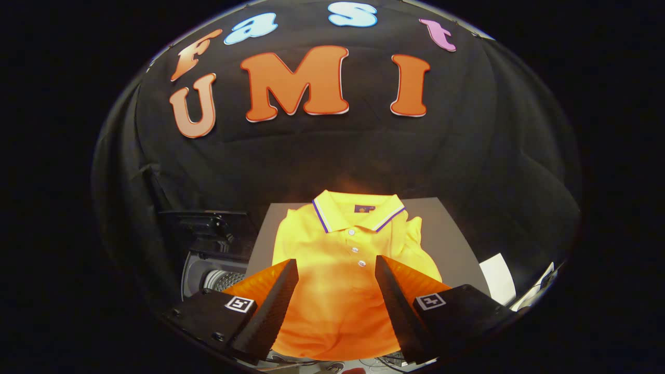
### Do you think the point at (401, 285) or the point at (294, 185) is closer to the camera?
The point at (401, 285).

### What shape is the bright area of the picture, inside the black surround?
It is roughly round, with a curved, fisheye-style edge.

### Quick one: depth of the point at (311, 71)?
~0.429 m.

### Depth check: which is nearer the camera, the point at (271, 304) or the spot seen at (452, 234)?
The point at (271, 304).

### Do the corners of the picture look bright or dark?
The corners are dark, almost completely black.

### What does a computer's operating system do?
It manages the computer's hardware and lets other programs run on it.

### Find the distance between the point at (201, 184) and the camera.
~0.697 m.

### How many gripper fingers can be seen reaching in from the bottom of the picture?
There are two gripper fingers.

